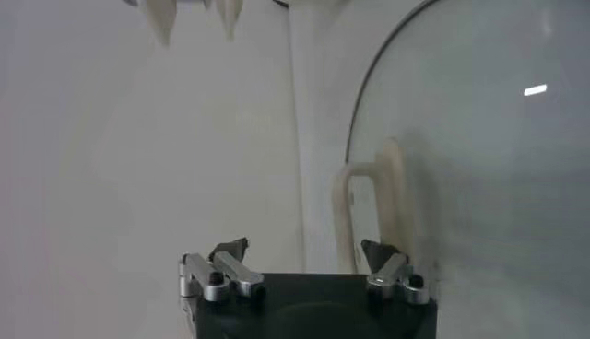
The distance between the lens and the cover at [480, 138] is 17.0 centimetres.
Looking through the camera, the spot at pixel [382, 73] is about 26.0 centimetres away.
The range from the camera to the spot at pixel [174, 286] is 52.3 centimetres.
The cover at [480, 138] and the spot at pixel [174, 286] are 52.2 centimetres apart.
